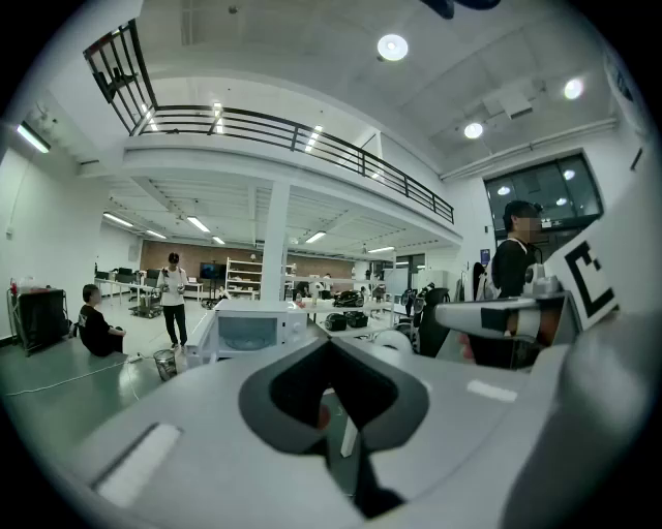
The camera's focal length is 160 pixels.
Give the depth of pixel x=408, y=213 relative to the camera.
Pixel x=408, y=213 sits about 9.1 feet away.
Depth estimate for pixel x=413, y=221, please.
Its depth is about 9.3 feet.
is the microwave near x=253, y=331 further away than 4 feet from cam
No.
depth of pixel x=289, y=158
Depth: 5.5 feet.
